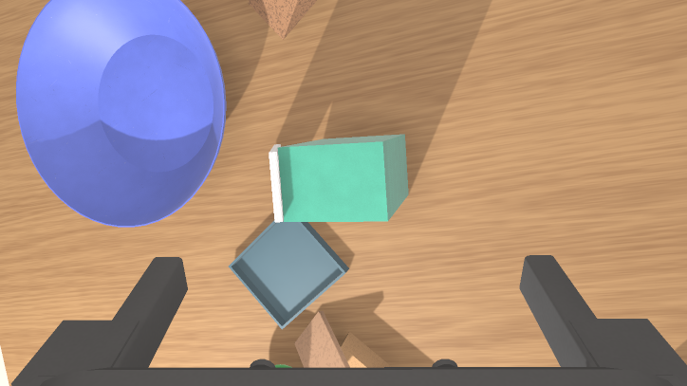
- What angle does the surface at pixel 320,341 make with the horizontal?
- Approx. 41°
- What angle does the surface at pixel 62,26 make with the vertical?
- Approx. 36°
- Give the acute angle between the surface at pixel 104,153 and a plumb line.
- Approx. 46°
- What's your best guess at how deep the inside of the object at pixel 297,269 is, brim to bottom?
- Approx. 0.4 in
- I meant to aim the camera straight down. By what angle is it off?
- Approx. 19°
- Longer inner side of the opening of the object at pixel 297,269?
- Approx. 3.8 in
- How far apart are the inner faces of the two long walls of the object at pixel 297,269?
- Approx. 3.4 in
